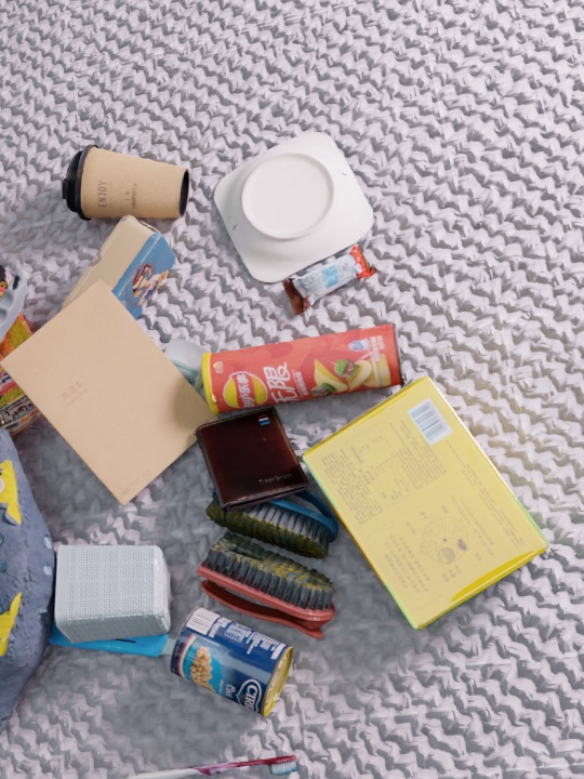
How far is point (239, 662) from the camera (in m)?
0.99
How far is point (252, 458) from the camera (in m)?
1.06
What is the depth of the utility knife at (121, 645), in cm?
109.5
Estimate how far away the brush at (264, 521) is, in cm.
106.9
